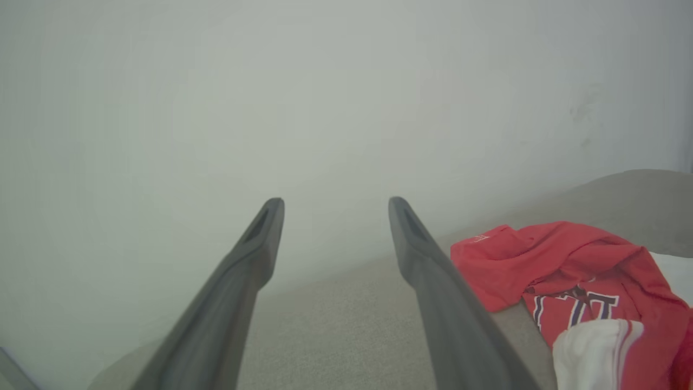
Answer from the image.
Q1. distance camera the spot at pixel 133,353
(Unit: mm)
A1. It's roughly 406mm from the lens.

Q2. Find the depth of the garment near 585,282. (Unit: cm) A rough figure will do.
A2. 26cm.

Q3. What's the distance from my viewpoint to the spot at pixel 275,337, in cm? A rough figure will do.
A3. Estimated at 34cm.

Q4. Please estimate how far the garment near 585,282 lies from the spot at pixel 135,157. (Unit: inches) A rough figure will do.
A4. Roughly 27in in a straight line.

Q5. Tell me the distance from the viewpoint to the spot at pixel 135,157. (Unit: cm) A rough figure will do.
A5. Looks like 47cm.

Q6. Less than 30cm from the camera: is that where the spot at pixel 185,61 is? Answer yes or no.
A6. no

